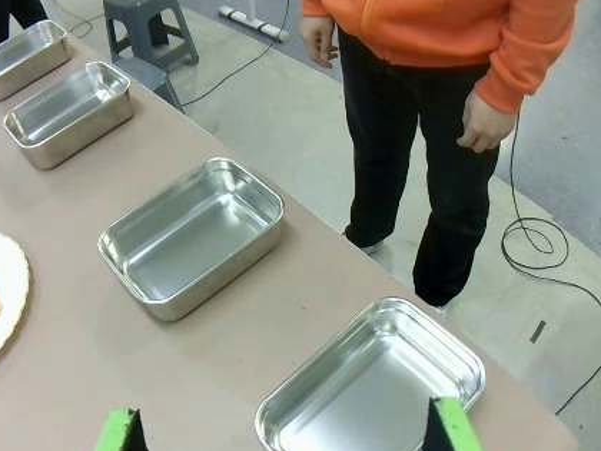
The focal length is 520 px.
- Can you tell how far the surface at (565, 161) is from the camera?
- 181.1 centimetres
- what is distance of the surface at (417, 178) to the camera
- 180.9 centimetres
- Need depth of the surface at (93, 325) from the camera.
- 51.7 centimetres
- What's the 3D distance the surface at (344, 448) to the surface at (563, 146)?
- 182.1 centimetres
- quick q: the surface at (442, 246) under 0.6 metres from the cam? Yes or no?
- no
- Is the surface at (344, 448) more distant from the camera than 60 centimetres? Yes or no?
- no
